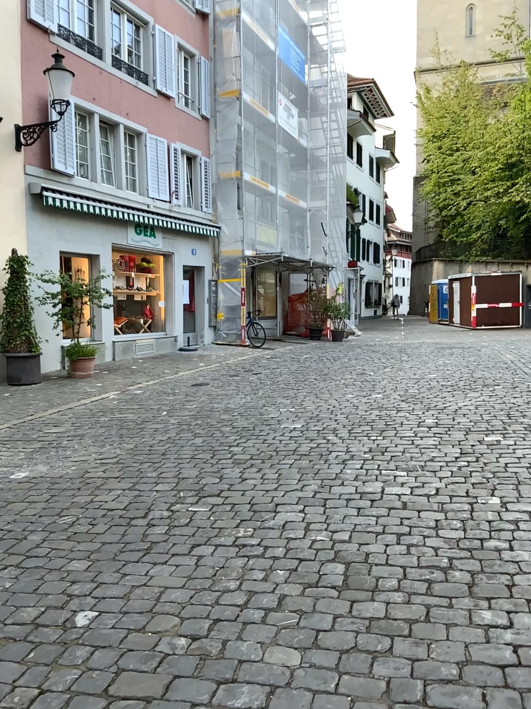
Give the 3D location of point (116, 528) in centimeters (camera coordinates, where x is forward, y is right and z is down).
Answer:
(358, -92, 107)

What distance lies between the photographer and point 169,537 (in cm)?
339

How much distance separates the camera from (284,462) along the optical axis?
4703 mm

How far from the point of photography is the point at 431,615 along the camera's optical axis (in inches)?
94.9

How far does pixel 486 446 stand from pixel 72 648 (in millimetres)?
3500

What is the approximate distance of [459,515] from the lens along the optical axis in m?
3.40

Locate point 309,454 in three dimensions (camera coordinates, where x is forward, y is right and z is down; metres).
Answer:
(4.88, 0.36, 0.84)

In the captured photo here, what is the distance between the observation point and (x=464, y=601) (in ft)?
8.20

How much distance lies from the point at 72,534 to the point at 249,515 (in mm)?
1072

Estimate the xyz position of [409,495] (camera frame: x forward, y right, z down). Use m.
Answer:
(3.77, 0.91, 0.92)

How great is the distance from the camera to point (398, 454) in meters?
4.70

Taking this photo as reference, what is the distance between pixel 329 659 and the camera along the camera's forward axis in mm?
2174

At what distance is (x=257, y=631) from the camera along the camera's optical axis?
239 cm

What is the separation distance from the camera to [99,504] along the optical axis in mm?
4062

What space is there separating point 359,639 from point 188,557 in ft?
3.76

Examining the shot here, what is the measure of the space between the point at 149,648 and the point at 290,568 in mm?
834
